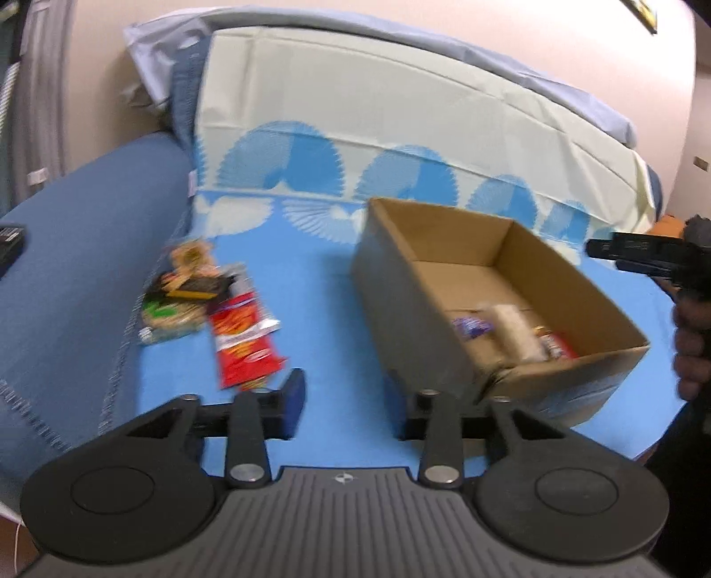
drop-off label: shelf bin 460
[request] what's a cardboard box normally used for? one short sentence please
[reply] it's used for storing or carrying things.
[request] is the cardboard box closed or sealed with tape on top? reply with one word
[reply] no
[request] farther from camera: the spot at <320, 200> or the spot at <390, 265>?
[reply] The spot at <320, 200>, by depth.
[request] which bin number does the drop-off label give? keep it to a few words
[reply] shelf bin 460
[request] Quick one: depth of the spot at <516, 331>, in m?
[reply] I'd say 0.363 m.
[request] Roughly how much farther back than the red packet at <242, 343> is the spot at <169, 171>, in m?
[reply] Something like 0.124 m.
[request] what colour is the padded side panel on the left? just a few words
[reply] dark greyish blue
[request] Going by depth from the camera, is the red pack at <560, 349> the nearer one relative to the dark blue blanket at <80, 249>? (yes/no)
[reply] No
